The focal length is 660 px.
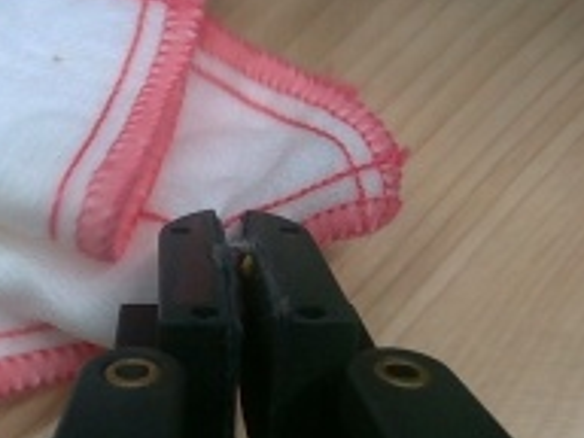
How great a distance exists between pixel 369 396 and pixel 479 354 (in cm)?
6.5

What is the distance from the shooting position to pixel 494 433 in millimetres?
66

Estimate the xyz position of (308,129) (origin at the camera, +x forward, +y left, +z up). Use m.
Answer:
(0.120, -0.002, 0.016)

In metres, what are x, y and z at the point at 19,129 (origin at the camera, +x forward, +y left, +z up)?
(0.105, 0.045, 0.015)

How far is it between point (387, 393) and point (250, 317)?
0.077 ft

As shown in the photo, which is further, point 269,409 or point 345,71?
point 345,71

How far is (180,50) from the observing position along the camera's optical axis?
111 mm

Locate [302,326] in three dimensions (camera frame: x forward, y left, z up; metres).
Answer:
(0.075, -0.001, -0.012)

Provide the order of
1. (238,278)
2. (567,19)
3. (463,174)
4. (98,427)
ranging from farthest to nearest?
(567,19) > (463,174) > (238,278) > (98,427)

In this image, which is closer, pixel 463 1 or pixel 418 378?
pixel 418 378

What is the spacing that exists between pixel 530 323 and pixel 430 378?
2.62 inches

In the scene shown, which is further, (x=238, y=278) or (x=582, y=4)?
(x=582, y=4)

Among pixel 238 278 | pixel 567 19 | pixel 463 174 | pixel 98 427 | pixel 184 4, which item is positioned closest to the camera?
pixel 98 427

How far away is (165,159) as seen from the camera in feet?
0.379

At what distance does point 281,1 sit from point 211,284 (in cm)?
11.6

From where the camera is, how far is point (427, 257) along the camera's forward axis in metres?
0.140

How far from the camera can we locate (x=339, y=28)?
0.173 meters

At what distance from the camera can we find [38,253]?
0.096 m

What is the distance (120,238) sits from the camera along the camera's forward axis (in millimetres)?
92

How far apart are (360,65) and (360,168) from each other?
2.43 inches

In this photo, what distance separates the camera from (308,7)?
0.177 meters

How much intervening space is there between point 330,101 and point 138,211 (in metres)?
0.047

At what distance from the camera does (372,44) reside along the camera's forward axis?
0.171 m
